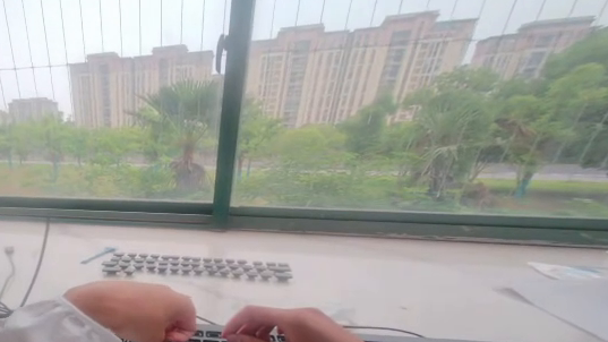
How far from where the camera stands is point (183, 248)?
2.164 feet

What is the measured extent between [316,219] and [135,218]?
0.47 m

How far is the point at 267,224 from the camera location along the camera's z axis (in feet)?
2.97

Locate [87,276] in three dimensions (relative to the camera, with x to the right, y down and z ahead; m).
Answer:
(-0.317, 0.202, 0.457)

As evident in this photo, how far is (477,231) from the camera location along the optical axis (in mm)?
992

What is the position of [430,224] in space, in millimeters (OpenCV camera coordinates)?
(269, 166, 961)

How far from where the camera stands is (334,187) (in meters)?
5.99

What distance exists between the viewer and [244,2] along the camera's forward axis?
0.82 m

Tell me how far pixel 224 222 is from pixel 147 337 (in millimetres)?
621

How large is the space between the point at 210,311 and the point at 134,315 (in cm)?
23.8

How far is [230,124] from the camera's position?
815 millimetres

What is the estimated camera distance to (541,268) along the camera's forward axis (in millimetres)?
796

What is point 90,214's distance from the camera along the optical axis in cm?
85.7

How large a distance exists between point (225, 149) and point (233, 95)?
0.14 m

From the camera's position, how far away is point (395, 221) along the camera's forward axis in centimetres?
93.8

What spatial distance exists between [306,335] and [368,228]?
0.68 metres

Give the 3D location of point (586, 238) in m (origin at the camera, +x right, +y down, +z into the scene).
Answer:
(0.560, 0.213, 1.021)
